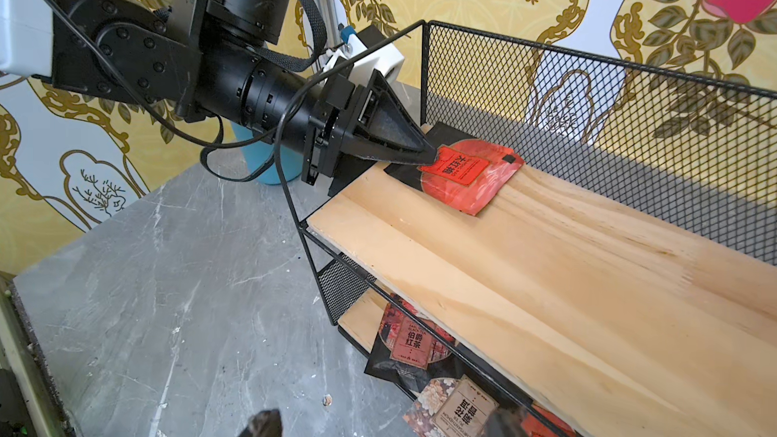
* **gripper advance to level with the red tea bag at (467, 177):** 191 mm.
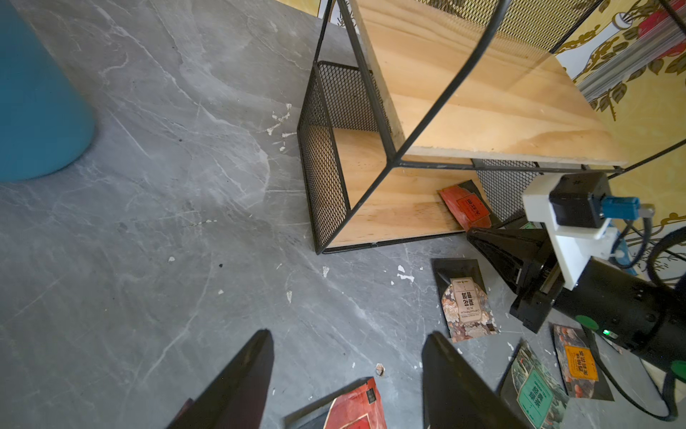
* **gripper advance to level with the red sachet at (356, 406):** 53 mm.
